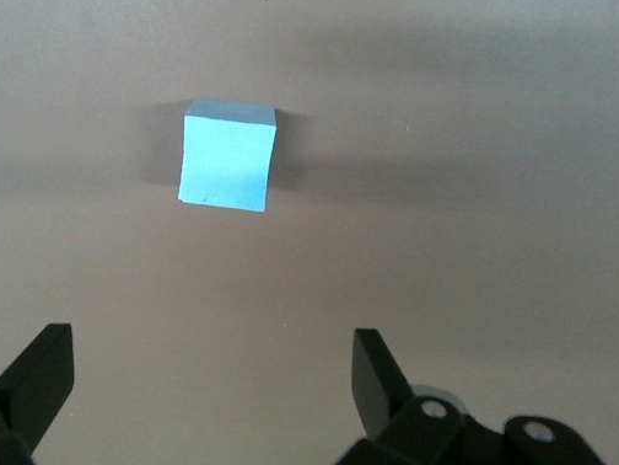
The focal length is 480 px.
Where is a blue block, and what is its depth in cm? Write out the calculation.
Position in the image: (230, 138)
Endpoints: (184, 149), (271, 160)
Apparent size = √((271 - 184)² + (160 - 149)²) = 88 px
Real size ≈ 5.6 cm
Distance from the camera = focal length · real size / apparent size = 480 · 5.6 / 88 = 30.5 cm
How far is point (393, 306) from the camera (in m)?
0.404
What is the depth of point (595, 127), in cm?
35.0
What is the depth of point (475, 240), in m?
0.382
